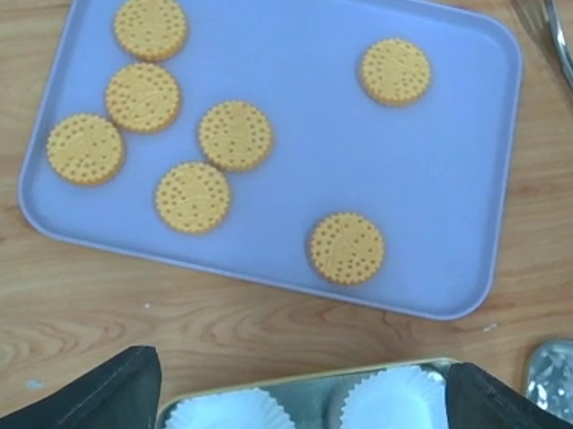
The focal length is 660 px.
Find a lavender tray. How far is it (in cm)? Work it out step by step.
Position in the image: (437, 175)
Opposite edges: (50, 76), (506, 177)
Span in pixels = √((506 − 50)² + (177 − 76)²) = 467 px
True span ≈ 31.2 cm
Depth = focal length × true span / span in pixels = 660 × 31.2 / 467 = 44.1 cm
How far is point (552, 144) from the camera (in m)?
0.46
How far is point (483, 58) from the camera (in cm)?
46.2
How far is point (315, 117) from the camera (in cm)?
44.3
